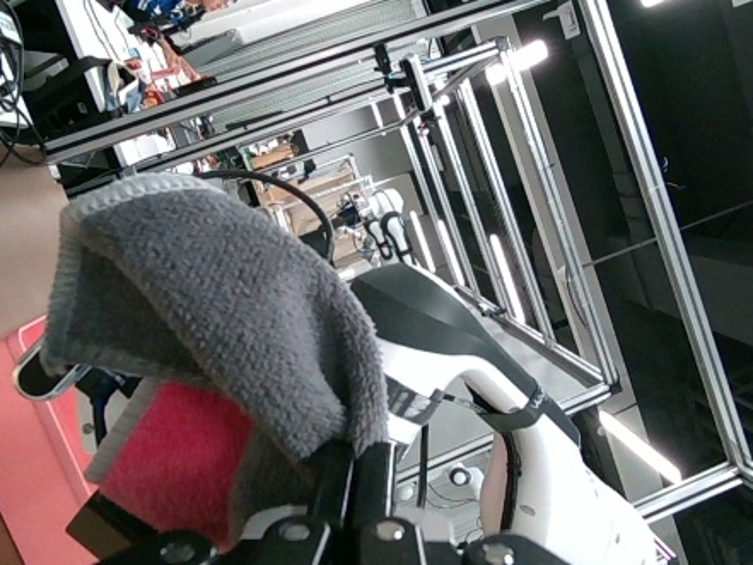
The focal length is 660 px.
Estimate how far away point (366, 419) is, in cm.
15.4
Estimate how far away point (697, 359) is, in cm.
143.3
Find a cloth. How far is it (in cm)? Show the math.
Position in the image: (180, 285)
Endpoints: (68, 206), (325, 441)
Span in pixels = sqrt((325 - 68)^2 + (441 - 206)^2) = 348 px
Real span ≈ 8.1 cm
Distance from the camera = focal length * real span / span in pixels = 660 * 8.1 / 348 = 15.4 cm
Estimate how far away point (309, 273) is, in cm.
16.6
